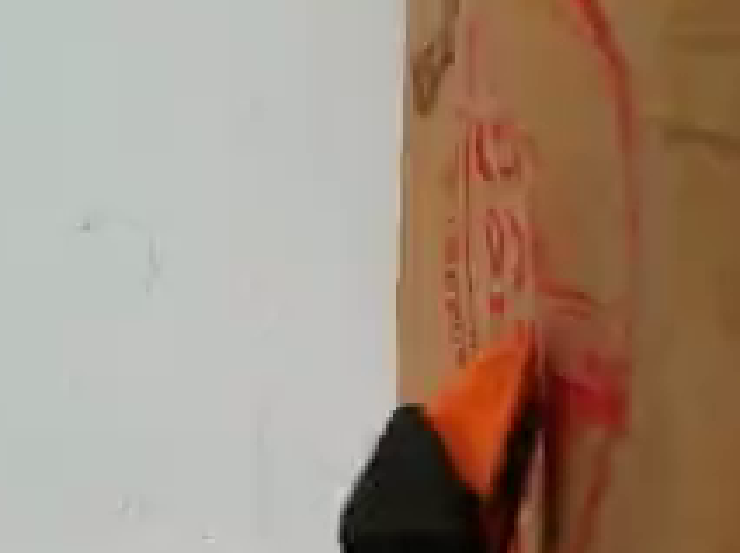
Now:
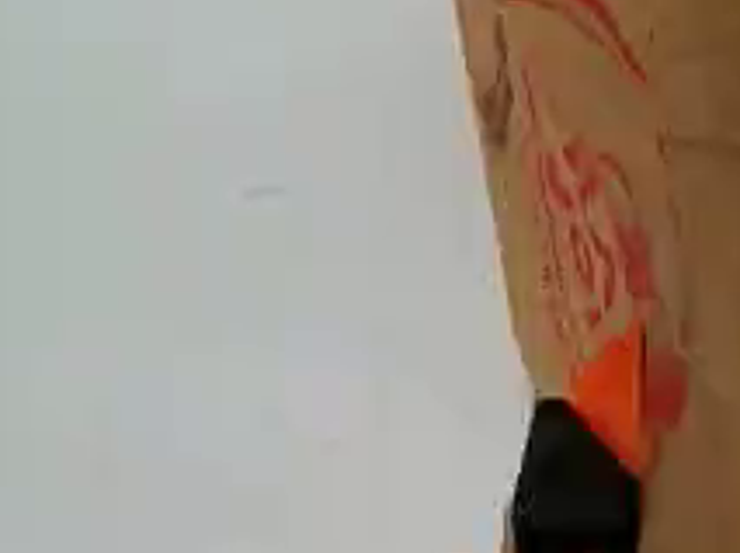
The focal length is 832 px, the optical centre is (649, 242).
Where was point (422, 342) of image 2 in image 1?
[309, 416]
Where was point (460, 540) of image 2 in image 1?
out of view
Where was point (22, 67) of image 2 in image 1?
out of view
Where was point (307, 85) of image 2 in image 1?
[147, 81]
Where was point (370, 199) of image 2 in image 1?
[235, 232]
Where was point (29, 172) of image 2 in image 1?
out of view
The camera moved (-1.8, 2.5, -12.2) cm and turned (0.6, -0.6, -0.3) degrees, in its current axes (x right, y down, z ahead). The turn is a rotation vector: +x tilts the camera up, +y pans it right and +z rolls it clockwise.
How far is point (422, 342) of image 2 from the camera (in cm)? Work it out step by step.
Match in image 1: (309, 416)
Lens distortion: small
Corrected for the turn = (309, 416) rotated by (-0.6, 0.6, 0.3) degrees = (317, 423)
Parallax in x = 317 − 422 = -105 px
Pixels from centre = 317 − 649 = -332 px
Depth = (focal length × move right − pixels from centre × move ahead) / parallax = (832 × (-1.8) − (-332) × (-12.2)) / (-105) = (-1497.6 − 4050.4) / (-105) = -5548 / (-105) = 52.8 cm
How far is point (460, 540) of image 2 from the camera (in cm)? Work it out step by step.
Match in image 1: out of view, so can't triangulate
Depth ≈ 55.2 cm
